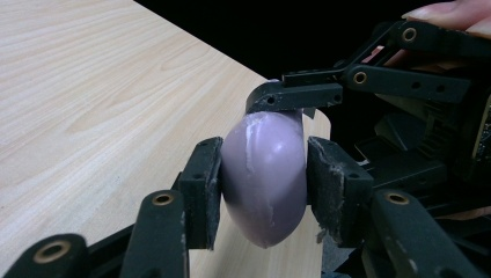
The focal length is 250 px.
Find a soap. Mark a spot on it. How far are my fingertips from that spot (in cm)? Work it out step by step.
Where the fingertips would meet: pixel (267, 155), depth ~ 11.4 cm
Soap: pixel (265, 174), depth ~ 7.9 cm
Ahead = object depth - fingertip depth = 7.9 - 11.4 = -3.5 cm
Right of the fingertips ~ -0.3 cm
Down from the fingertips ~ 0.4 cm
Distance = sqrt(ahead**2 + right**2 + down**2) = sqrt((-3.5)**2 + (-0.3)**2 + 0.4**2) = 3.5 cm
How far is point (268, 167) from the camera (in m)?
0.08
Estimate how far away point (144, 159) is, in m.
0.23
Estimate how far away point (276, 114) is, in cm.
9.2
